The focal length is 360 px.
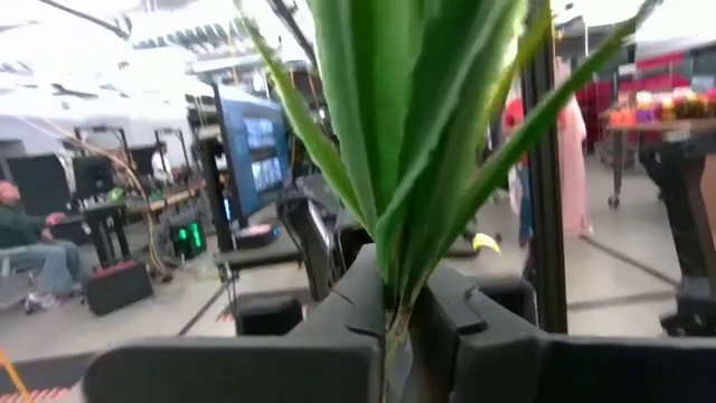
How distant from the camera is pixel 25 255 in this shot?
3621 millimetres

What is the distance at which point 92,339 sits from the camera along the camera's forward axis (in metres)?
3.009

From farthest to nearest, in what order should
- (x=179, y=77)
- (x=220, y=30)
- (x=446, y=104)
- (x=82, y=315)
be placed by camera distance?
(x=179, y=77) → (x=220, y=30) → (x=82, y=315) → (x=446, y=104)

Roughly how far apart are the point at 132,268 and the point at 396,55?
168.18 inches

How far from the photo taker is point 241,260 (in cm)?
123.6

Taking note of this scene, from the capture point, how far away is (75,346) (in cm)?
293.8

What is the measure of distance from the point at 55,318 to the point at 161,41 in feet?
10.676

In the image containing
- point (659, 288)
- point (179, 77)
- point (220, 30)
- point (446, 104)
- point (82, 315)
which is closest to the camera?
point (446, 104)

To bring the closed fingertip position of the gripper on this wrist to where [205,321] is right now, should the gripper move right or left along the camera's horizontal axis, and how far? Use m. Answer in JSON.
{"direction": "left", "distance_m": 1.319}

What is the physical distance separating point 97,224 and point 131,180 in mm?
626

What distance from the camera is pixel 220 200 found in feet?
4.109

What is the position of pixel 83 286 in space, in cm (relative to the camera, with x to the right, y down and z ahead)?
(-263.8, 76.9, 340.8)

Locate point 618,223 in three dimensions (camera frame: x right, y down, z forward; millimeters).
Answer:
(2699, 192, 3767)

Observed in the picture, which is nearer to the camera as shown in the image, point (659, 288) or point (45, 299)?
point (659, 288)

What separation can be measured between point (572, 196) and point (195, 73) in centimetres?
487.6

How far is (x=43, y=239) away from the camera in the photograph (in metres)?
3.737

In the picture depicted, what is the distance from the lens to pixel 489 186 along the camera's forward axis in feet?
0.260

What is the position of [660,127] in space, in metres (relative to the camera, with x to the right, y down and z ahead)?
(2.845, -0.740, 3.402)

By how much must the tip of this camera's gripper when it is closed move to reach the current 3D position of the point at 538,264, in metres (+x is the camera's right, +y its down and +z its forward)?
(0.265, 0.073, 0.449)

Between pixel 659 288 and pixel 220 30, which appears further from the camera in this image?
pixel 220 30

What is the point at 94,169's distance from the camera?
379.3 cm

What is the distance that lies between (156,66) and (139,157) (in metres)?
1.236

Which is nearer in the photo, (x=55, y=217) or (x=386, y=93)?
(x=386, y=93)

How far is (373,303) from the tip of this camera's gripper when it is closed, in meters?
0.040

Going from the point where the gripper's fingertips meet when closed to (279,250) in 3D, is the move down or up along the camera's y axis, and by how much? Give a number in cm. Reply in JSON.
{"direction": "down", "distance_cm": 13.7}

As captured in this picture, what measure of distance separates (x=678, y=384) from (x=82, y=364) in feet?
11.650

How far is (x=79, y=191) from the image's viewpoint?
12.026 ft
